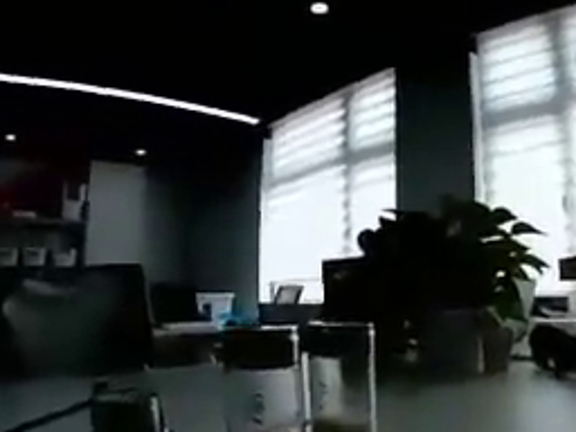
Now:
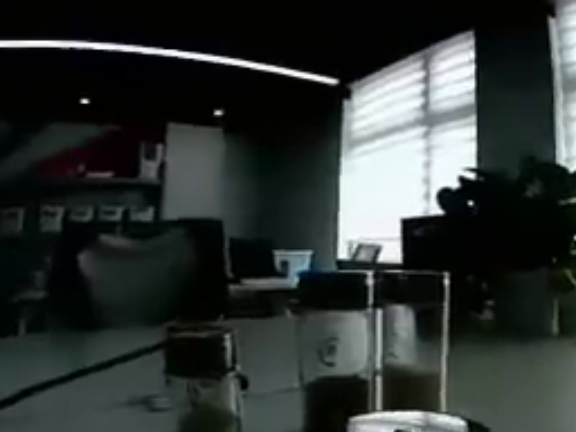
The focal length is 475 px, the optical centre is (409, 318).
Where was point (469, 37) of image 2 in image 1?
[389, 74]
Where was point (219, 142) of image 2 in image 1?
[141, 182]
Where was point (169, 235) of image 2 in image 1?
[92, 281]
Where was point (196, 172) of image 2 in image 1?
[119, 212]
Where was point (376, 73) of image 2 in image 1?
[297, 111]
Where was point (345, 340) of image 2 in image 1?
[272, 396]
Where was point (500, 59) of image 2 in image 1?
[420, 96]
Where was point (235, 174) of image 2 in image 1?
[156, 215]
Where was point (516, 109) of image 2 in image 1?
[435, 145]
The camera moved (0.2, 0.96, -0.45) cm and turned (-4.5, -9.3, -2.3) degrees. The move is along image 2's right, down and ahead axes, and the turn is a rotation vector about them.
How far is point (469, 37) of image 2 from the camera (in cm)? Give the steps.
In image 1: (389, 74)
Lens distortion: too large to triangulate
Estimated depth ≈ 301.7 cm
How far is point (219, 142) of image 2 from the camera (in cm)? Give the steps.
In image 1: (141, 182)
Lens distortion: too large to triangulate
Estimated depth ≈ 476.2 cm
